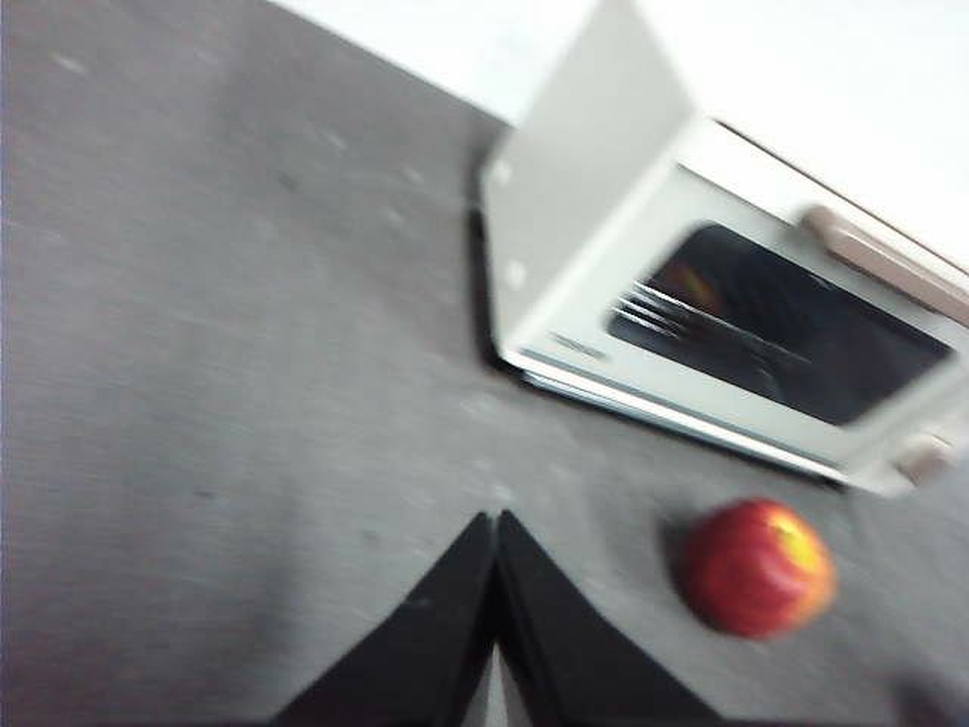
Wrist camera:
How far forward along the gripper's axis does the handle sit relative to the gripper's fingertips? I need it in meters. Digits only.
0.221
what in-plane offset gets the end effector aligned with the apple in the wrist cam view
I need it in meters. Digits only. Positive means right and up.
[+0.137, -0.160]
Can you tell how far the apple is from the camera? I need it in meters. Digits only.
0.362
the move, not forward, that aims the claw at the handle? I need it in meters. Digits only. Positive means right and up.
[+0.168, +0.009]
